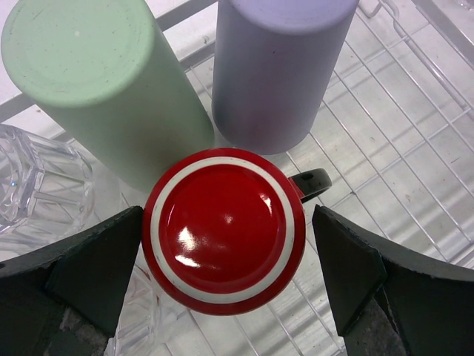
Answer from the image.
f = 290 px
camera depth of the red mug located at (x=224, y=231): 13.7 cm
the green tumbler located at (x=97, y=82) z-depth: 10.7 cm
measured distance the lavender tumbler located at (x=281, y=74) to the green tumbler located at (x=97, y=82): 8.1 cm
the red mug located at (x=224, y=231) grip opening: 7.8 cm
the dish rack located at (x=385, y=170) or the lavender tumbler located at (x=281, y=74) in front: the lavender tumbler
